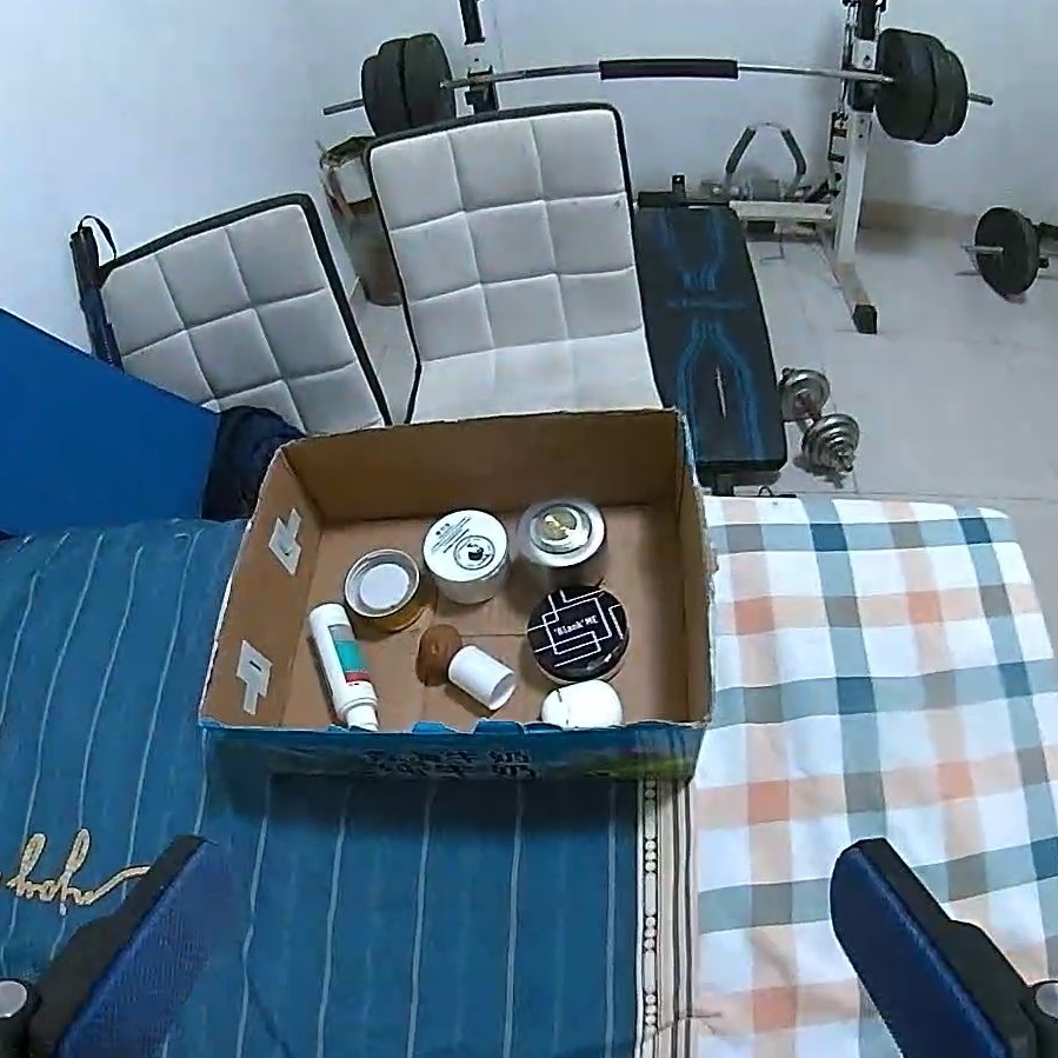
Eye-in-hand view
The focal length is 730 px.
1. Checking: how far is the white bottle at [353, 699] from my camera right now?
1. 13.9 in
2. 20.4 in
2
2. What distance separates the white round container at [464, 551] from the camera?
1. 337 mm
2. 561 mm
2
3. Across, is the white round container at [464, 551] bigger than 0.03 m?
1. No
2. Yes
2
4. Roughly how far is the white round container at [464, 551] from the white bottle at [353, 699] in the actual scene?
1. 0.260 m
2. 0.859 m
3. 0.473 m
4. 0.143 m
4
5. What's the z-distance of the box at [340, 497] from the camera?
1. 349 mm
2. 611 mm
2
